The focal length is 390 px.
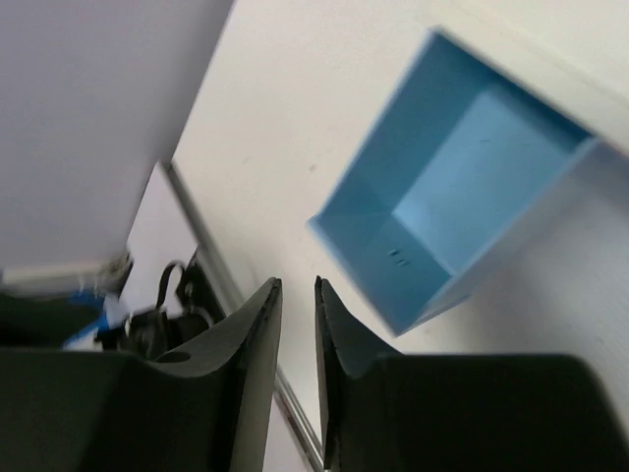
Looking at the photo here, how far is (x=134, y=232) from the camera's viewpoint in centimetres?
75.7

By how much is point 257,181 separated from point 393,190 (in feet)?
0.93

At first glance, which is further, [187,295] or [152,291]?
[152,291]

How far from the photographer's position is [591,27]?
0.11 metres

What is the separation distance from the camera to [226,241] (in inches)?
21.10

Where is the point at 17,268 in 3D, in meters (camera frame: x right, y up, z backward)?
(-0.548, -0.050, -0.700)

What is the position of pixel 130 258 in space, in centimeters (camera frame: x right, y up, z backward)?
(-38.8, -3.4, -80.4)

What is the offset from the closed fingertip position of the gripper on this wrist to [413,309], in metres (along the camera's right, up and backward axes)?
(0.053, -0.015, -0.032)

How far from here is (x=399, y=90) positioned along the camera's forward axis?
0.524ft

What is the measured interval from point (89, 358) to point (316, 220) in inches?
6.62

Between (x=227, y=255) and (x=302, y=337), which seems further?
(x=227, y=255)

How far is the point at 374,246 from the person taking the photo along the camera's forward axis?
21.1cm

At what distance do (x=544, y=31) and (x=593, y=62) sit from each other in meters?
0.02

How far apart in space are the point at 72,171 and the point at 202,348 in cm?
64.9

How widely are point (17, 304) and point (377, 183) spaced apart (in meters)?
0.23

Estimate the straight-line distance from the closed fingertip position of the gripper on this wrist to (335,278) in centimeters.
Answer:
25.1

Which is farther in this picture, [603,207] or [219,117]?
[219,117]

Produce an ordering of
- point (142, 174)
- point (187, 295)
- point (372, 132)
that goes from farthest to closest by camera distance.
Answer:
1. point (142, 174)
2. point (187, 295)
3. point (372, 132)

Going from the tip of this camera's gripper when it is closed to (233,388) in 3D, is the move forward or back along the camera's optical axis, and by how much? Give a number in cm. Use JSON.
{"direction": "back", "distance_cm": 9.1}

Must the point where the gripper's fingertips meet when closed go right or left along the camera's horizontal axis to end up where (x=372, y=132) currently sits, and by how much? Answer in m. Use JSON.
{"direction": "right", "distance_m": 0.032}

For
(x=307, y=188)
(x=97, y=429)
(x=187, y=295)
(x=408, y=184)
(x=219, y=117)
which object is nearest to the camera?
(x=97, y=429)

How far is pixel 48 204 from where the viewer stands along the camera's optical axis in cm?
62.7

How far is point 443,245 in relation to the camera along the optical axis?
0.737 feet

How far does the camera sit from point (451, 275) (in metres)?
0.22

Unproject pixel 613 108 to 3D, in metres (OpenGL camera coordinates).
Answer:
(0.081, 0.036, -0.103)

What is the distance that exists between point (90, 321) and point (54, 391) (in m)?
0.25

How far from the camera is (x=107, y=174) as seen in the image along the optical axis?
2.105 ft
